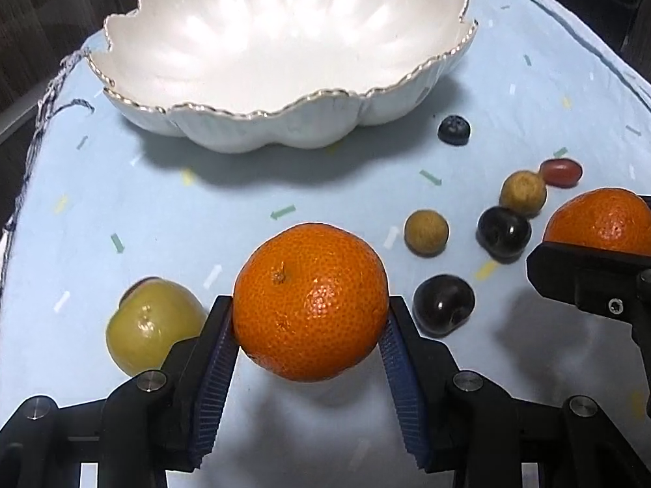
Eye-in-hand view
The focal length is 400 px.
Moving the blueberry toward the white scalloped bowl at 288,126: is that a move to the left or to the right in this view?
Answer:
left
To reach the blue cloth at 157,204, which way would the white scalloped bowl at 288,126 need to slide across the image, right or left?
Answer:
left
In terms of the image's left and right, which way does the white scalloped bowl at 288,126 go to reach the red grape tomato at 561,172?
Answer:
right
Looking at this image, is the orange mandarin placed to the right or the left of the green apple?
Answer:
right
compared to the blueberry, is the orange mandarin farther from or closer to the camera?
Answer:
closer
I need to know whether the orange mandarin is too wide for fingers that open to 8 centimetres. Is it?
Answer:
no
To get the red grape tomato at 561,172 to the orange mandarin, which way does it have to go in the frame: down or up?
Answer:
down
vertically in the picture, does the blue cloth at 157,204 go down or up to reach the green apple?
Answer:
down
